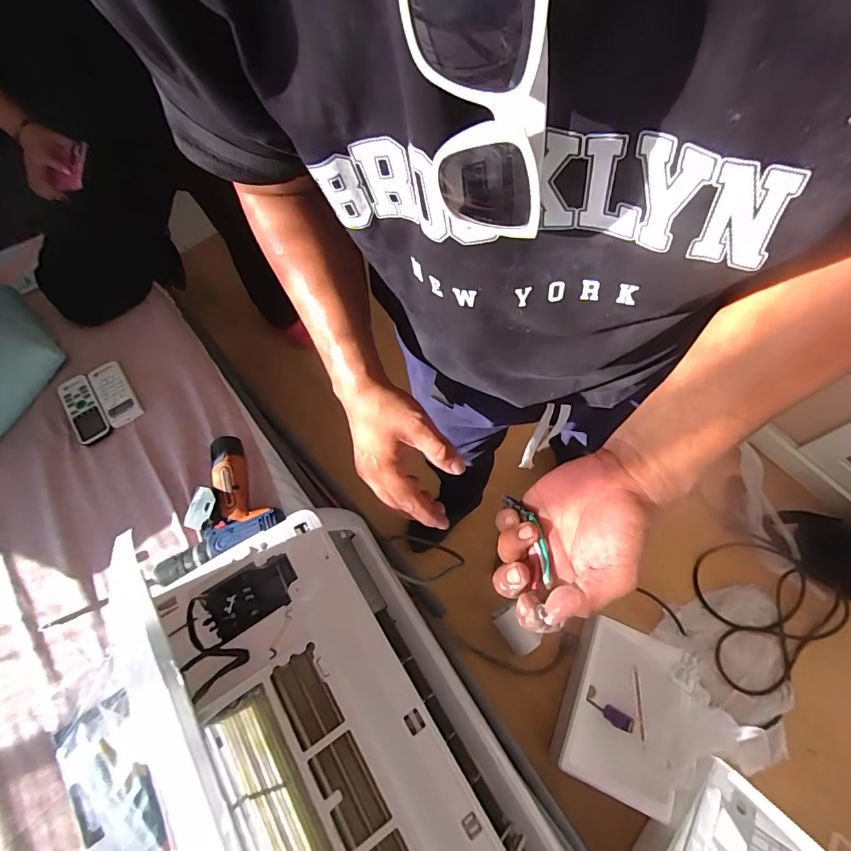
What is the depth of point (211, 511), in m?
0.690
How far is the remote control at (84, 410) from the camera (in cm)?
77.9
